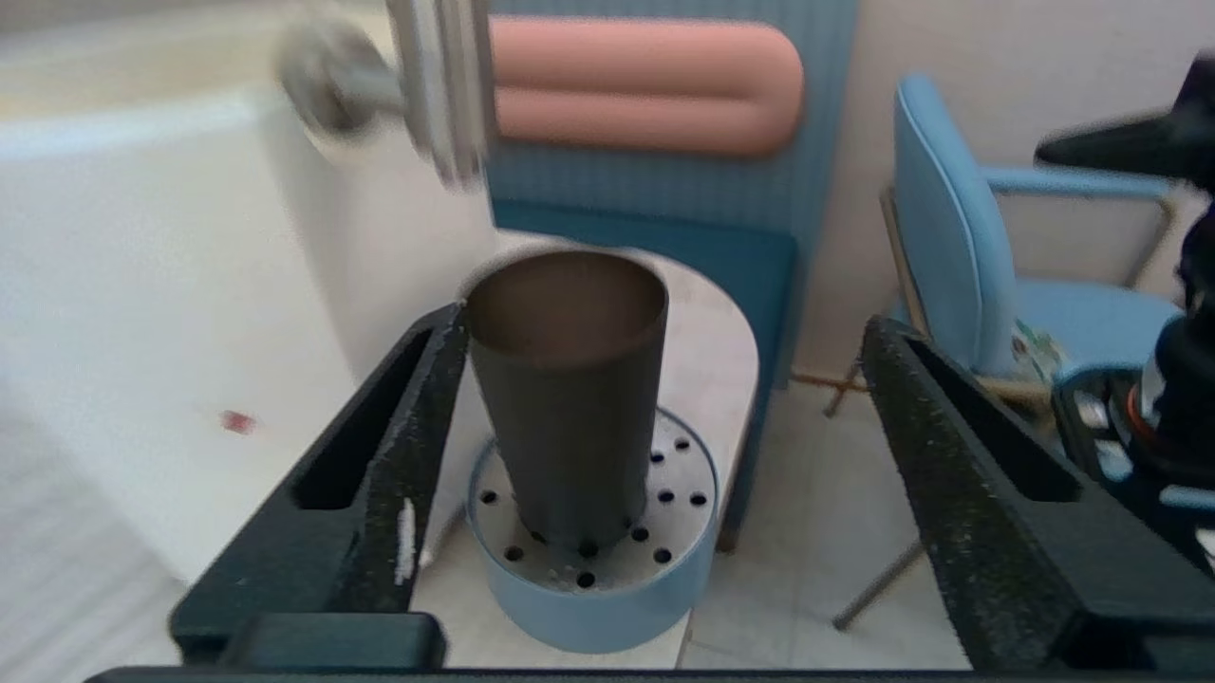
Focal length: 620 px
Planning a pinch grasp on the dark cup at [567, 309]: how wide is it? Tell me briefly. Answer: Edge to edge, the dark cup at [567, 309] spans 7.5 cm.
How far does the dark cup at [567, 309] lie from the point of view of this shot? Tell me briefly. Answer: Measured from the camera, the dark cup at [567, 309] is 28.0 cm away.
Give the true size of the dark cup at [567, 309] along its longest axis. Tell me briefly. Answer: Measured along its longest side, the dark cup at [567, 309] is about 13.7 cm.
